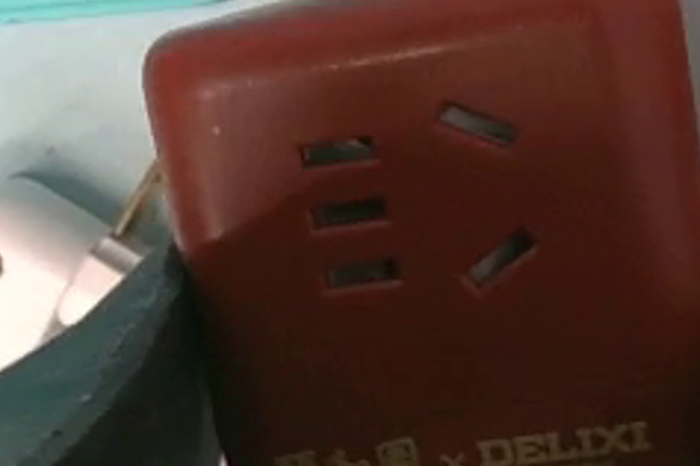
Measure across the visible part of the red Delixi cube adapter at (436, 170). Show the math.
Actual size: about 5.3 cm
Edge pixels: (173, 208), (696, 133)
Size in the image = sqrt((696 - 173)^2 + (208 - 133)^2) = 528 px
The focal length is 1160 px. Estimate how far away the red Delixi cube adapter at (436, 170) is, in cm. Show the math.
Distance from the camera = focal length * actual size / size in the image = 1160 * 5.3 / 528 = 11.6 cm
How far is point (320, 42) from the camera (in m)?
0.113
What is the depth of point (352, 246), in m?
0.115
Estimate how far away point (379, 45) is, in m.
0.112
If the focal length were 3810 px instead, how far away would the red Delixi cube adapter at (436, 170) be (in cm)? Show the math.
Distance from the camera = focal length * actual size / size in the image = 3810 * 5.3 / 528 = 38.2 cm
